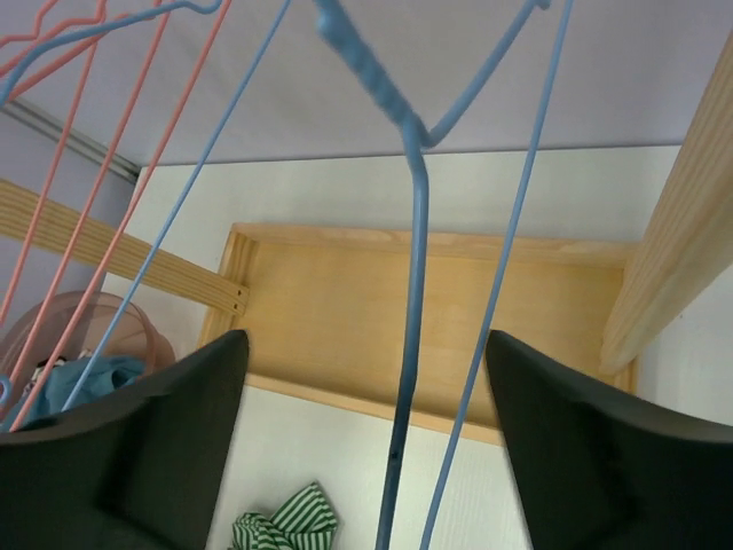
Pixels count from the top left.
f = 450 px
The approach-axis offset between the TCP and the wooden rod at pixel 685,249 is 3 centimeters.
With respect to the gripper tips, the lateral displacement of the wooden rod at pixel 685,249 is 11 centimeters right.
